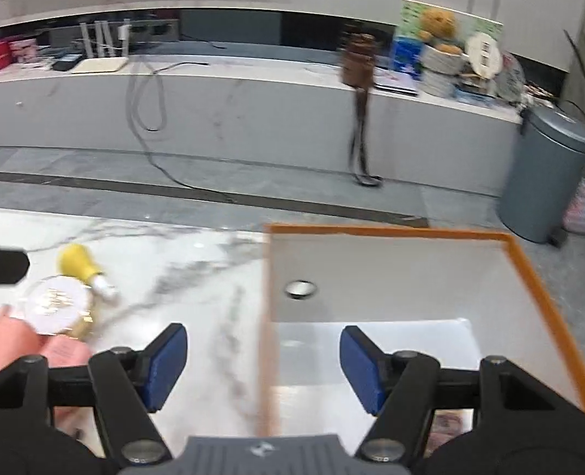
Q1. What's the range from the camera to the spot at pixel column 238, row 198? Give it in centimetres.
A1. The depth is 122.9 cm.

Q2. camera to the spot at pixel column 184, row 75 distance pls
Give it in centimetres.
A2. Somewhere near 121.0 cm.

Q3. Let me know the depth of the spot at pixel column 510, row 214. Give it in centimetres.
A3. About 122.8 cm.

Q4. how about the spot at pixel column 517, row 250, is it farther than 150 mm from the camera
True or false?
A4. True.

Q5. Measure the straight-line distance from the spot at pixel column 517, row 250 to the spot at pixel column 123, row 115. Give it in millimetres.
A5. I'd say 1342 mm.

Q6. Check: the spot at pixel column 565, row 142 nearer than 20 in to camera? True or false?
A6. False.

